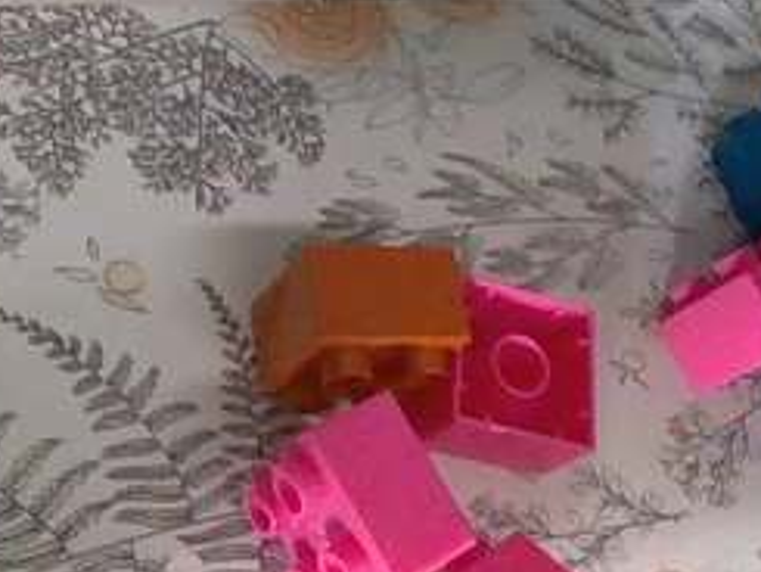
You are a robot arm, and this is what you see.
**To put the magenta brick @ column 510, row 405 where the pink brick @ column 358, row 505 is, should it go right or left in the photo?**
left

**Considering only width, is the orange-brown lego @ column 358, row 318 narrow enough to pass between fingers opened to 40 mm? Return a boolean.**
true

**Seen from the wrist camera, is moving the magenta brick @ column 510, row 405 toward the orange-brown lego @ column 358, row 318 a move to the right or to the left?**
left

**The orange-brown lego @ column 358, row 318 doesn't move. Which direction in the frame, up or down, does the magenta brick @ column 510, row 405 have to travel to reach it?**
up

**is the orange-brown lego @ column 358, row 318 down or up from the pink brick @ column 358, row 505 in the frame**
up

